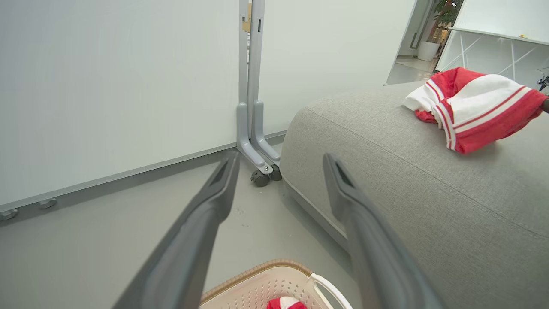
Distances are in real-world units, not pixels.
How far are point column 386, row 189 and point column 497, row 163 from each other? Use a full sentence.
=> The distance of point column 386, row 189 from point column 497, row 163 is about 17.8 cm.
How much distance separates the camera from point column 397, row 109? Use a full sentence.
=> Measured from the camera, point column 397, row 109 is 47.6 cm away.
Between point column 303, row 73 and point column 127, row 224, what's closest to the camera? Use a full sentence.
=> Between point column 303, row 73 and point column 127, row 224, the one closer to the camera is point column 127, row 224.
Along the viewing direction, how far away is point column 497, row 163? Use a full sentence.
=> Point column 497, row 163 sits 32.4 cm from the camera.
